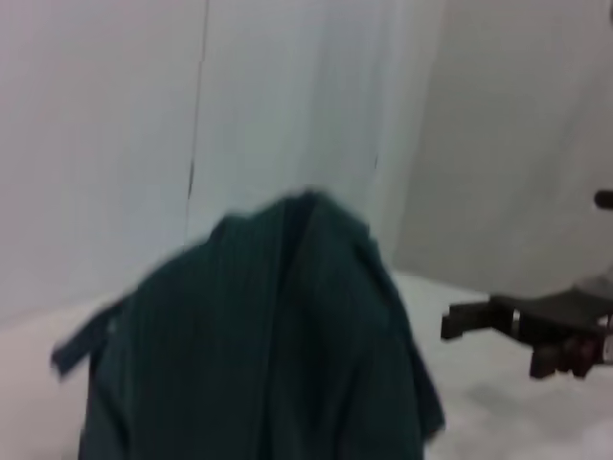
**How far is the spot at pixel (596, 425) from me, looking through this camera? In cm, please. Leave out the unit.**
51.7

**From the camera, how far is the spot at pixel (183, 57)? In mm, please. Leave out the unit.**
649

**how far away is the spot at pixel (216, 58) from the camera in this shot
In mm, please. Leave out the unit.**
704

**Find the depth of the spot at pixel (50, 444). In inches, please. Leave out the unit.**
14.7

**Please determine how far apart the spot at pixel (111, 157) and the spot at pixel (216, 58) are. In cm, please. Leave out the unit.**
19.8

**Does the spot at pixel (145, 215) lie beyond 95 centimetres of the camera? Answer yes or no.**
No

